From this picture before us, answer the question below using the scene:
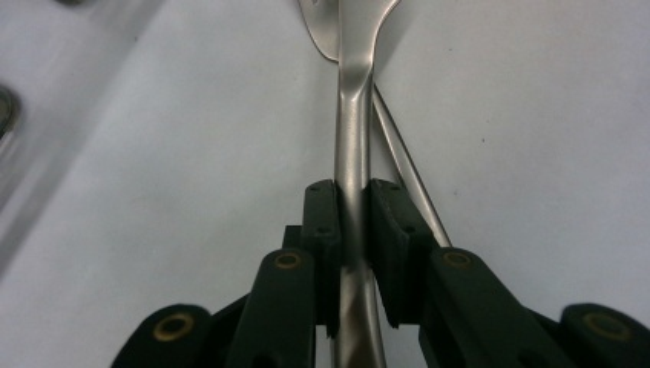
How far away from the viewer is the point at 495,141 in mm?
123

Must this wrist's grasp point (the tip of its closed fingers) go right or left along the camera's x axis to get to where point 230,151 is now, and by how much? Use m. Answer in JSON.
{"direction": "left", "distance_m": 0.045}

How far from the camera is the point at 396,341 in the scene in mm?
108

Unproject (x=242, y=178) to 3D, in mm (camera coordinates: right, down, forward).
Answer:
(-30, -2, 123)

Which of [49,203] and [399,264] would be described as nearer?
[399,264]

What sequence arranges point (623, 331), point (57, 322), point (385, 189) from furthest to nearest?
point (57, 322), point (385, 189), point (623, 331)

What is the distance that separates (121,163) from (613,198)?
18.2 centimetres

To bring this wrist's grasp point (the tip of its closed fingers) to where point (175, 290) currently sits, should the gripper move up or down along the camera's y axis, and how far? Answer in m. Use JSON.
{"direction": "down", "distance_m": 0.031}

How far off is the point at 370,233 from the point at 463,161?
0.054 metres

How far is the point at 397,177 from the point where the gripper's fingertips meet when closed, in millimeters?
21

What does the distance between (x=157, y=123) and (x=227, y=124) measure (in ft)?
0.088

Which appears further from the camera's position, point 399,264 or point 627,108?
point 627,108

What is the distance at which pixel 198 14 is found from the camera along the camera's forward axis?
127mm

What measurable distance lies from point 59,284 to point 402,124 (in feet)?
0.456

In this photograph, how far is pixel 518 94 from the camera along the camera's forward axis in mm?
124

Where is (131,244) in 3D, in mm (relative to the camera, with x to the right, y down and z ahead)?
(-71, 22, 121)

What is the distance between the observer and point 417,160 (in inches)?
4.83

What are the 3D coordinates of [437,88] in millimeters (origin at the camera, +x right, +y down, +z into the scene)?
(42, -36, 124)

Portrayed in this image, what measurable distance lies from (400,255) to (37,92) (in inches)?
5.72

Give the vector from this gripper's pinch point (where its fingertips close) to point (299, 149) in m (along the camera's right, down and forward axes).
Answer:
(-0.019, -0.020, 0.010)

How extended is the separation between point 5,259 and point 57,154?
0.139ft

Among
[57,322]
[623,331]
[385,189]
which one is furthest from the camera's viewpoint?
[57,322]

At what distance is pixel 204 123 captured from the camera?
124 millimetres

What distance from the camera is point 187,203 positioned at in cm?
12.2

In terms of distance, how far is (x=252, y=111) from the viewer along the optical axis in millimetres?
124

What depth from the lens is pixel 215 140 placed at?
0.406ft

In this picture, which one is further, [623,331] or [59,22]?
[59,22]
